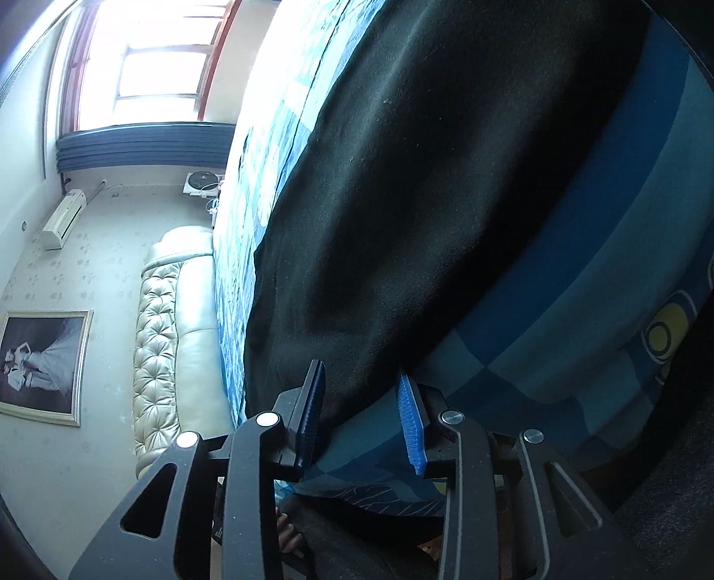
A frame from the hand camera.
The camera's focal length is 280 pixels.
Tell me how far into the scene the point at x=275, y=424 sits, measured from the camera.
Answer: That's 7.3 cm.
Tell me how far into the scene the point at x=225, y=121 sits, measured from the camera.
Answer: That's 226.2 cm.
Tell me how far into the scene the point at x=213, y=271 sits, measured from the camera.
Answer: That's 151.5 cm.
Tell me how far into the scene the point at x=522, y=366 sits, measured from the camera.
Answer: That's 8.0 cm.
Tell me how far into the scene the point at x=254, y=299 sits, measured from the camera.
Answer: That's 31.2 cm.
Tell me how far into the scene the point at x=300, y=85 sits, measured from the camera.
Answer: That's 25.9 cm.
